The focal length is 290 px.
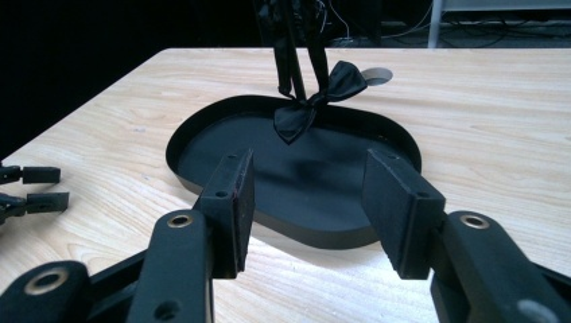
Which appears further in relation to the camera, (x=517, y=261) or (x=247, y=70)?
(x=247, y=70)

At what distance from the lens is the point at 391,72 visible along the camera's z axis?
0.414 m

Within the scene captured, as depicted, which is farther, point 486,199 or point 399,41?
point 399,41

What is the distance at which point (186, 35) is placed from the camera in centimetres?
148.0

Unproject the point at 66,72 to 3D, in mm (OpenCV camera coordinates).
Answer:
(-676, -281, 901)

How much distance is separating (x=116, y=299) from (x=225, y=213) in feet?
0.097

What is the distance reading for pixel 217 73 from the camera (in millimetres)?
547

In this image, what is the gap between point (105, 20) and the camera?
3.337 feet

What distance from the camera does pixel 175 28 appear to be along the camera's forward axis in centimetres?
138.9

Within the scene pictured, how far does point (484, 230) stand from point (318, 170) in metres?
0.244

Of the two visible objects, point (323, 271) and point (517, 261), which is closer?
point (517, 261)

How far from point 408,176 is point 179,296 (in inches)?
2.59

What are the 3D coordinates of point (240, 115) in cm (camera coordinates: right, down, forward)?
(-6.3, -6.8, 42.1)

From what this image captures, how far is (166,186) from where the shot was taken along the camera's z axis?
0.353 metres

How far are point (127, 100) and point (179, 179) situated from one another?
0.330 metres

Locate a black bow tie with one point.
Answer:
(317,101)

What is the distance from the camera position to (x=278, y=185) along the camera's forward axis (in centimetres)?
30.9

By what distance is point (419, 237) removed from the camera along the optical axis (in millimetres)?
77
